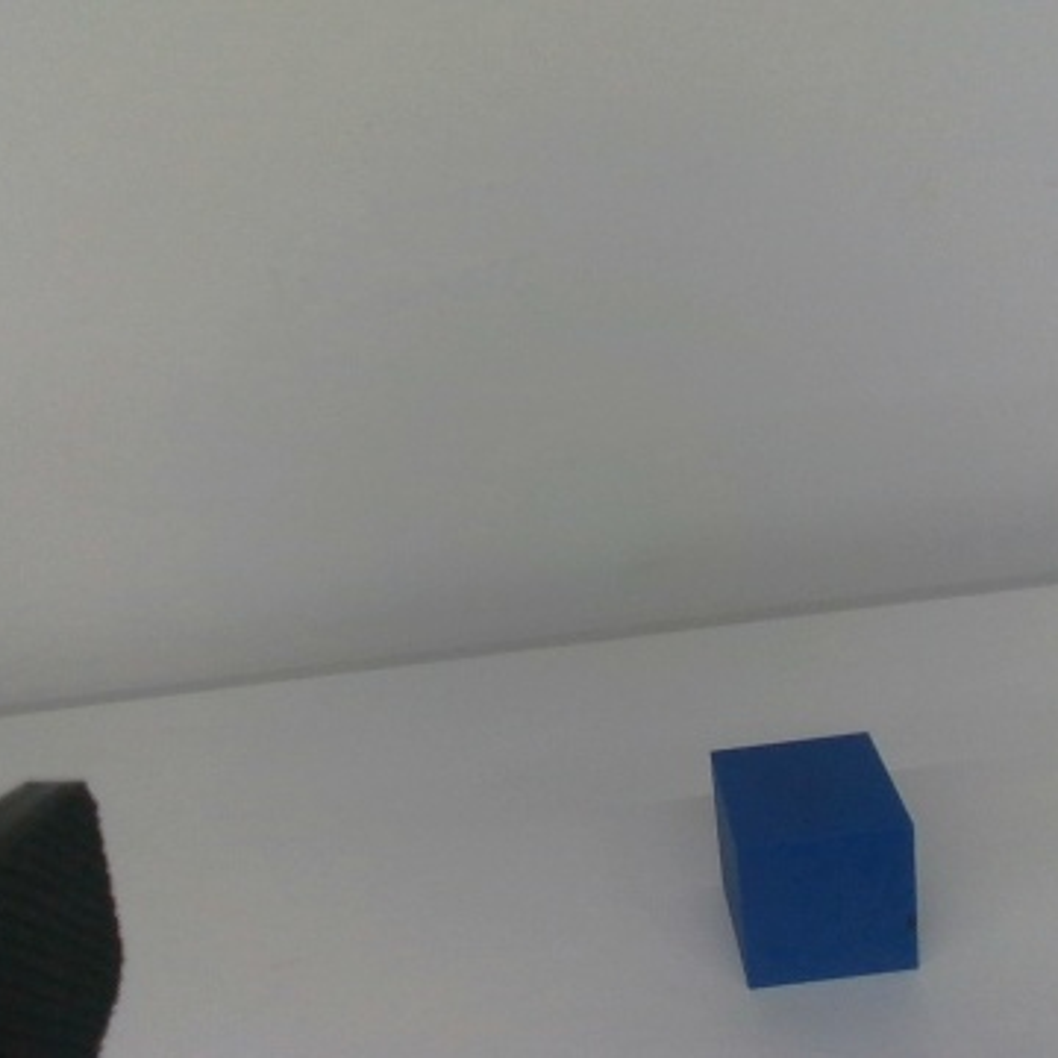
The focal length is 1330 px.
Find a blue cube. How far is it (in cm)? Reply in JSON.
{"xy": [815, 818], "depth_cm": 37.5}
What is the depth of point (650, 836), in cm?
46.5
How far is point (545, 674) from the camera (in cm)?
58.5
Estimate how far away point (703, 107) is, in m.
0.556
